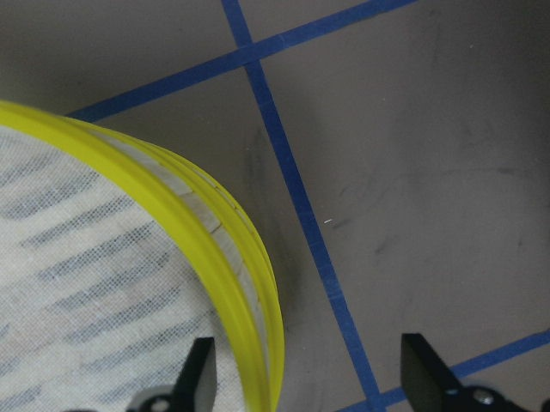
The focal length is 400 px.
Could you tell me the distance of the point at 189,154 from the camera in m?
0.245

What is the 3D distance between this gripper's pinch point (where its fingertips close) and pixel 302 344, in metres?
0.101

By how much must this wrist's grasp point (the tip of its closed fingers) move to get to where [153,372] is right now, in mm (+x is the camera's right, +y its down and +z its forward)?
(-64, 11, 6)

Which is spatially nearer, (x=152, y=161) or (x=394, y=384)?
(x=152, y=161)

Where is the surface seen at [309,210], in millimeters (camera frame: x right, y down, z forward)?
(19, 5, 250)

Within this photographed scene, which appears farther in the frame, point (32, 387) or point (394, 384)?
point (394, 384)

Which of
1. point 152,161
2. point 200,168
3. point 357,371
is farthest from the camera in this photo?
point 357,371

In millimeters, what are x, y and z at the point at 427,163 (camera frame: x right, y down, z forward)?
(93, -25, 251)

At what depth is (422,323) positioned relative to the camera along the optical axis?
257 mm

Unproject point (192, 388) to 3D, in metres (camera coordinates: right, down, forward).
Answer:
(-0.025, 0.054, 0.115)

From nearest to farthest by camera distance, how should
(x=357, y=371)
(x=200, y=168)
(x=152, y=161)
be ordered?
(x=152, y=161)
(x=200, y=168)
(x=357, y=371)

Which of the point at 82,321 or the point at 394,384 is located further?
the point at 394,384

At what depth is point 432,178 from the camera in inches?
9.90

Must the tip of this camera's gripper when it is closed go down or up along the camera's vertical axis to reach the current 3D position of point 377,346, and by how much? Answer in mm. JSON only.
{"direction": "down", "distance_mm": 33}

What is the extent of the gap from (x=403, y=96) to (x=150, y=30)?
6.28 inches

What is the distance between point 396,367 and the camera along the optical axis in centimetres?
25.9

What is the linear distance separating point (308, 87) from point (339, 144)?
4.0 centimetres

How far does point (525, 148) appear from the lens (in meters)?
0.252

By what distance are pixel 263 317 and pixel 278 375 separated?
52 mm

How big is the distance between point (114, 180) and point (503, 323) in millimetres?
254

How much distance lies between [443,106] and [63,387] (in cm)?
25.2

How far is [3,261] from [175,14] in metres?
0.166

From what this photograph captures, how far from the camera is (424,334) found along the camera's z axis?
0.258 meters

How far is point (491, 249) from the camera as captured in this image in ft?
0.840

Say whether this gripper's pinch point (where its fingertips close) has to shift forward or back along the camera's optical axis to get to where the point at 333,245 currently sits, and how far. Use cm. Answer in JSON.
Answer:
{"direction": "forward", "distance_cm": 9.2}

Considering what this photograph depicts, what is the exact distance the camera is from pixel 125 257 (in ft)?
0.529

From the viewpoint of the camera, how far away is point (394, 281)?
10.04 inches
